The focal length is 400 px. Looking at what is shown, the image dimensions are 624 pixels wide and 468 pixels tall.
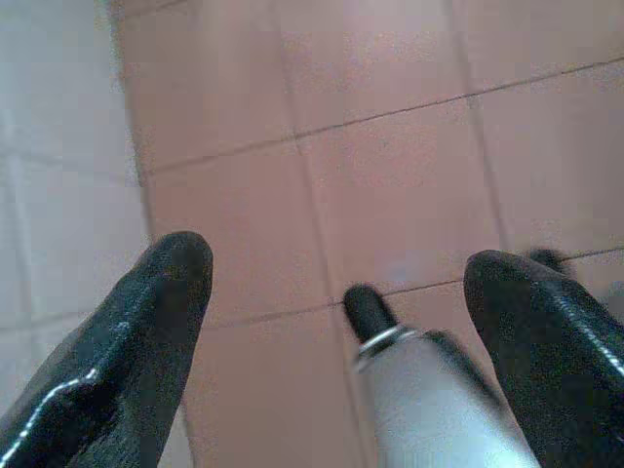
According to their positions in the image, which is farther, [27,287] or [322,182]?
[322,182]

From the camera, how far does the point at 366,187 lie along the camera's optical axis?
26.62 inches

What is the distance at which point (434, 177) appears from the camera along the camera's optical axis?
663mm

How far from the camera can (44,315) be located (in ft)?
1.37

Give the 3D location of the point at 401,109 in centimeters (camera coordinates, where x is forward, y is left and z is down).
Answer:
(67.4, -14.4, -20.9)

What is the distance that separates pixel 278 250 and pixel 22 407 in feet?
2.10

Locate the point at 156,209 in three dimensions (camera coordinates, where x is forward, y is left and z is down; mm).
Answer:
(717, 289, -43)

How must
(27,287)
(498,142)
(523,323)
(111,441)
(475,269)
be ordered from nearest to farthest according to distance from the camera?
(111,441) < (523,323) < (475,269) < (27,287) < (498,142)

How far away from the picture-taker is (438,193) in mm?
661

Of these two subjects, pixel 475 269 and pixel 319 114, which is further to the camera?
pixel 319 114

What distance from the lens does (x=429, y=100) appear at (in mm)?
668

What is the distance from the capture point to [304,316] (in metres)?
0.69

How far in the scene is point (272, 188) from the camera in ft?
2.28

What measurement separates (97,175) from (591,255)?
30.08 inches

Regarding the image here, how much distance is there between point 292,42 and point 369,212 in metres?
0.33

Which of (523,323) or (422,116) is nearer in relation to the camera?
(523,323)

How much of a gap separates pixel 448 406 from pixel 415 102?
58.8 centimetres

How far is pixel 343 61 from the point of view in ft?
2.26

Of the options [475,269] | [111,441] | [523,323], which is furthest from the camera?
[475,269]

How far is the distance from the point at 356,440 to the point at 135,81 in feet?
2.47

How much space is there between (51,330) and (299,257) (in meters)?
0.37

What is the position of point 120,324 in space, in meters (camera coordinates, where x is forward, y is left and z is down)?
(0.062, 0.031, 0.014)

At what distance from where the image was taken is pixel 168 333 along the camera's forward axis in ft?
0.24
